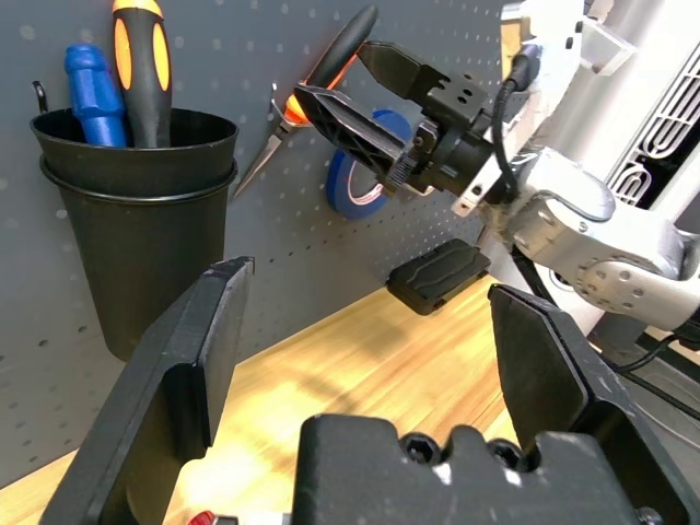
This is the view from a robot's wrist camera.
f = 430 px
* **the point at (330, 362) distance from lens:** 20.4 inches
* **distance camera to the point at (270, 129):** 12.7 inches
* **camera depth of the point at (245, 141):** 12.3 inches
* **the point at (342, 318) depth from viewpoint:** 23.0 inches
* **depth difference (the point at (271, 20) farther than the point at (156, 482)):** 8.0 inches
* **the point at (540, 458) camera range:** 2.5 inches
